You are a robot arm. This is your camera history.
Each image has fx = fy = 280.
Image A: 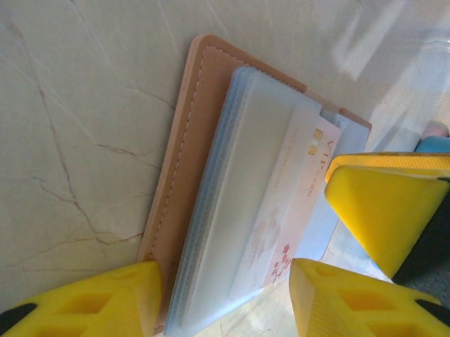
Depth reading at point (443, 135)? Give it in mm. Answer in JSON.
{"estimate_mm": 470}

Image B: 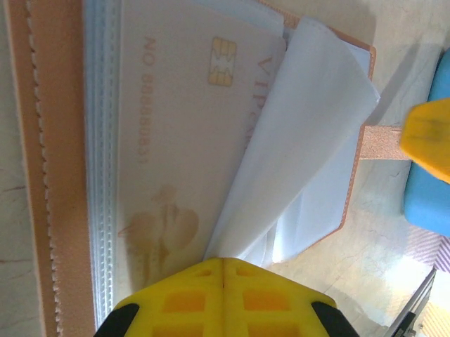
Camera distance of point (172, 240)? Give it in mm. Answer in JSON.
{"estimate_mm": 79}

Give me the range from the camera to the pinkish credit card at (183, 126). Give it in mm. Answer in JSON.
{"estimate_mm": 70}

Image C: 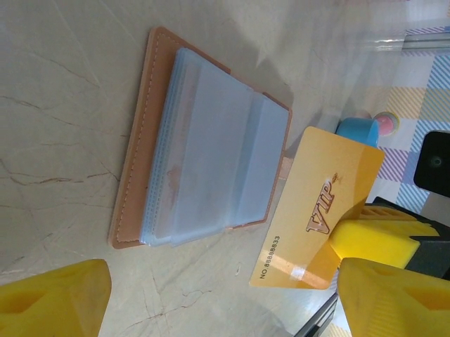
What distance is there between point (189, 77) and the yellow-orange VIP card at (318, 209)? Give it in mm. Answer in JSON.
{"estimate_mm": 92}

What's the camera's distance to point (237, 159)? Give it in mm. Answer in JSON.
{"estimate_mm": 183}

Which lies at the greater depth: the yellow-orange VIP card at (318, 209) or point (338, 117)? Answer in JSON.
{"estimate": "point (338, 117)"}

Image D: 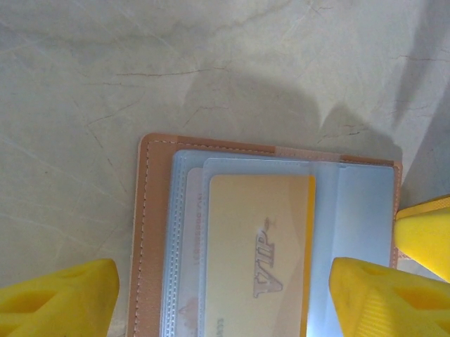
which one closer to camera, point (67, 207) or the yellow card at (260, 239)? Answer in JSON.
{"estimate": "point (67, 207)"}

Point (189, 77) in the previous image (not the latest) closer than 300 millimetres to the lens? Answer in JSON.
{"estimate": true}

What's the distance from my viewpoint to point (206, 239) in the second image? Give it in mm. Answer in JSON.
{"estimate_mm": 89}

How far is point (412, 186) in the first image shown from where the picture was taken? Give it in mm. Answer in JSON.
{"estimate_mm": 85}

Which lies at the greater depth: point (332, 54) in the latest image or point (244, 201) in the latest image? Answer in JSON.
{"estimate": "point (332, 54) in the latest image"}

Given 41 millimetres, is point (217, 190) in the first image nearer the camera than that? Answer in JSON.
{"estimate": false}

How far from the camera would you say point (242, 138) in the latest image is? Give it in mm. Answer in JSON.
{"estimate_mm": 121}

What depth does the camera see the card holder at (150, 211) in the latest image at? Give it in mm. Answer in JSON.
{"estimate_mm": 104}

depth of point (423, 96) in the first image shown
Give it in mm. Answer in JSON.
{"estimate_mm": 286}

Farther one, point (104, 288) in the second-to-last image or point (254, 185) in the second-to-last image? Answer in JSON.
{"estimate": "point (254, 185) in the second-to-last image"}

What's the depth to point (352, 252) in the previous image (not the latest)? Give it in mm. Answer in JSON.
{"estimate_mm": 145}

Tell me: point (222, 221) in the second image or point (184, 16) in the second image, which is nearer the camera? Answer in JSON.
{"estimate": "point (184, 16) in the second image"}

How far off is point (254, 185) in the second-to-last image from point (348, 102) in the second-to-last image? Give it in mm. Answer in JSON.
{"estimate_mm": 283}

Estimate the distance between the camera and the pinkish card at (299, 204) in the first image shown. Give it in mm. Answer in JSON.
{"estimate_mm": 136}

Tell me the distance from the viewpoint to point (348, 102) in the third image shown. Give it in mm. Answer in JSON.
{"estimate_mm": 412}

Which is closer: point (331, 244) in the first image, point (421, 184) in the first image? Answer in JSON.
{"estimate": "point (421, 184) in the first image"}

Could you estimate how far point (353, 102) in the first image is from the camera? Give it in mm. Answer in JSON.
{"estimate_mm": 166}

